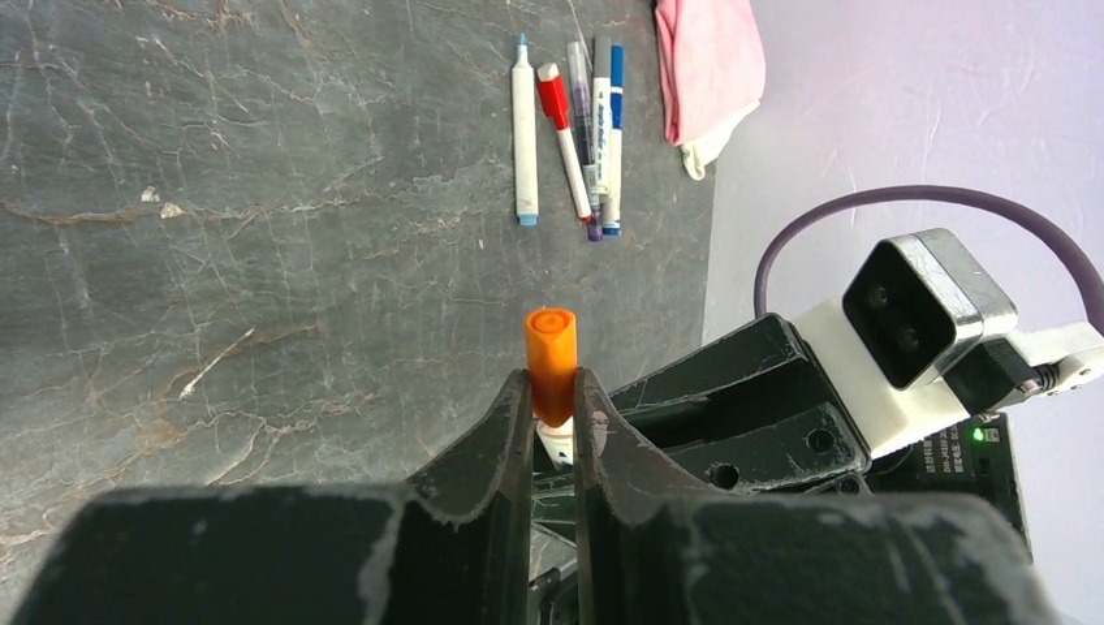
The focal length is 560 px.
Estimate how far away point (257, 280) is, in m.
0.209
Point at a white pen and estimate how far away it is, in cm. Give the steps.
Location: (550, 83)
Endpoints: (545, 65), (586, 220)
Span in pixels = sqrt((586 - 545)^2 + (220 - 65)^2) = 160 px
Real span: about 10.9 cm
Distance = focal length * real span / span in pixels = 560 * 10.9 / 160 = 38.1 cm
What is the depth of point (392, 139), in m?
0.260
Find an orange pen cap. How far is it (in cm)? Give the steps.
Location: (550, 322)
Endpoints: (529, 368), (577, 366)
Span in pixels = sqrt((577 - 529)^2 + (368 - 366)^2) = 48 px
Real span: about 1.2 cm
Distance = focal length * real span / span in pixels = 560 * 1.2 / 48 = 14.0 cm
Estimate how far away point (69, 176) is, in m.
0.159
